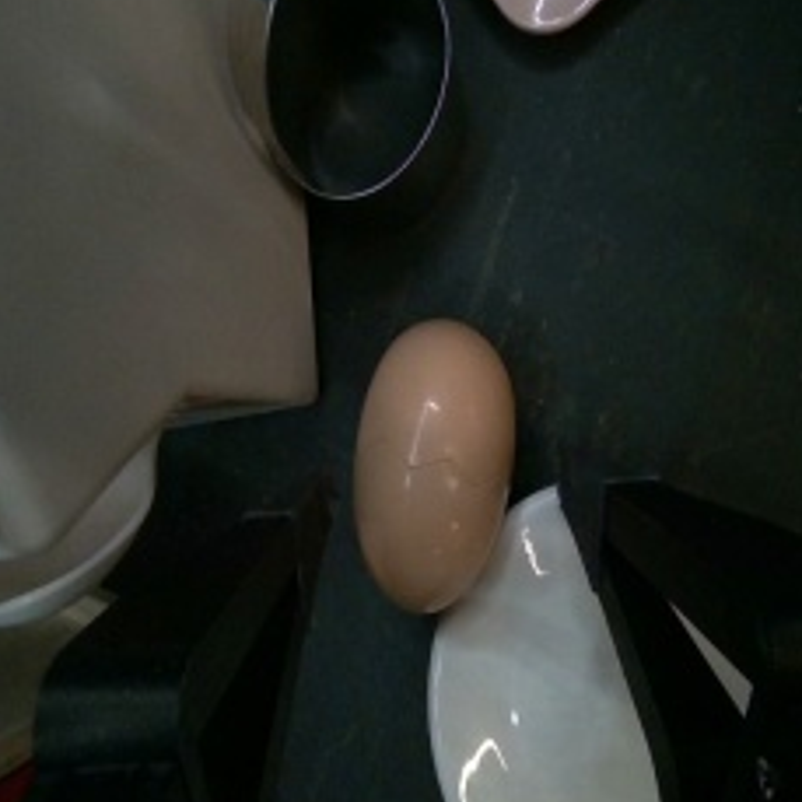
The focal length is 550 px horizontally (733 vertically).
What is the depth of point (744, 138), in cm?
17.5
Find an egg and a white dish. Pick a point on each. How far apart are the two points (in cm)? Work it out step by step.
Egg: at (432, 467), depth ≈ 14.7 cm
White dish: at (576, 698), depth ≈ 16.4 cm
Offset across the image ≈ 6.9 cm
Depth offset = 16.4 − 14.7 = 1.7 cm
Straight-line distance = √(offset across the image² + depth offset²) = √(6.9² + 1.7²) = 7.1 cm
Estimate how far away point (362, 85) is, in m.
0.207
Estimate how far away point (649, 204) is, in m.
0.181
